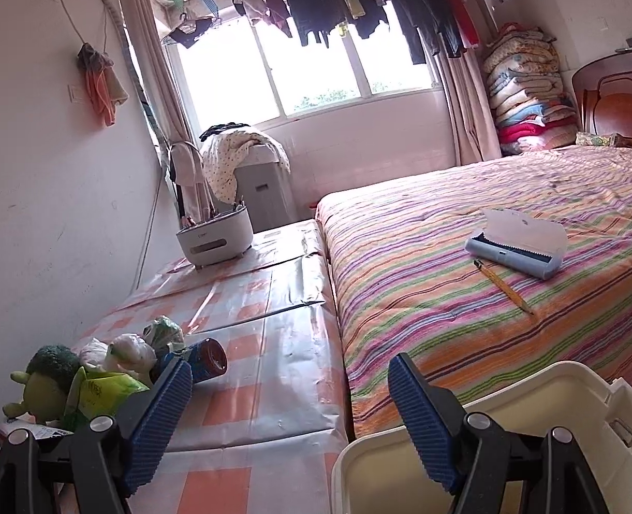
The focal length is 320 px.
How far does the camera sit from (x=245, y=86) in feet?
8.167

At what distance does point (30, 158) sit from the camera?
656 millimetres

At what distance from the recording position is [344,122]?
2.615m

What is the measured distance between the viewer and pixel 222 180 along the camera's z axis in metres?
2.065

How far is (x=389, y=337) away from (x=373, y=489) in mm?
184

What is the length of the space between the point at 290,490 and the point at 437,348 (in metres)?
0.184

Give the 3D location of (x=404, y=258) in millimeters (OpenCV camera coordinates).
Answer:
(144, 1, 506)

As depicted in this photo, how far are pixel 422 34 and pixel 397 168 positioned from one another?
122.9 cm

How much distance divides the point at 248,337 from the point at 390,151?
8.598 ft

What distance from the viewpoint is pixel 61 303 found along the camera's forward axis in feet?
2.358

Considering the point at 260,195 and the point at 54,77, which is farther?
the point at 260,195

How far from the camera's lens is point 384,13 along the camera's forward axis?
68.96 inches

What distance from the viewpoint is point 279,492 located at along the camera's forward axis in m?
0.172

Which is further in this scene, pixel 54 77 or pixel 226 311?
pixel 54 77

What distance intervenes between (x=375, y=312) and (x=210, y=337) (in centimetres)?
23.7

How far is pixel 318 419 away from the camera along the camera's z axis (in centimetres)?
23.6

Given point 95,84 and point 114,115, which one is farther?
point 114,115

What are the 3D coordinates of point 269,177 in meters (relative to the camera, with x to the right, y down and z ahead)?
(-0.314, -0.554, 2.156)

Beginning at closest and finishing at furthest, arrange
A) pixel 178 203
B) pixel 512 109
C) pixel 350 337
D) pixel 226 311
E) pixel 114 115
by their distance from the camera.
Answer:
pixel 350 337 → pixel 226 311 → pixel 114 115 → pixel 178 203 → pixel 512 109

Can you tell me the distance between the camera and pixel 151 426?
7.2 centimetres

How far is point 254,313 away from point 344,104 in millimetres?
2553

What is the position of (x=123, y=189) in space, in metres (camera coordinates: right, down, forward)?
(-0.832, -0.310, 1.194)

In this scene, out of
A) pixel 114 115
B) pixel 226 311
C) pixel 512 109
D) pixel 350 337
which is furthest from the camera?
pixel 512 109
